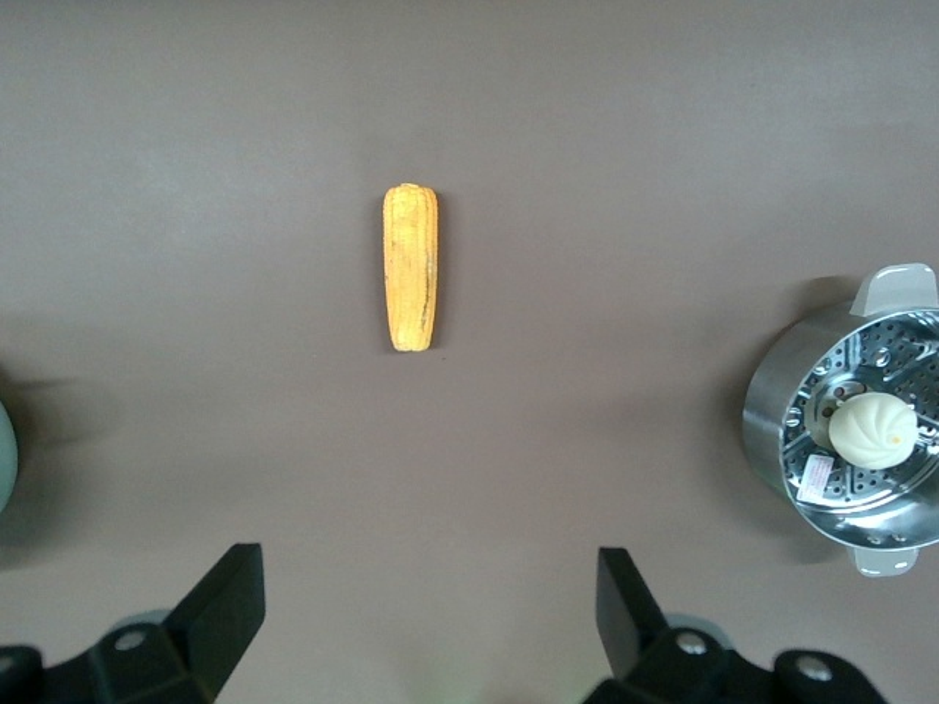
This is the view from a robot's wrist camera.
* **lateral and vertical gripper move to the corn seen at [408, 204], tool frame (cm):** left: 4 / up: 15
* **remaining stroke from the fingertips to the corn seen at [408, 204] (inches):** 14
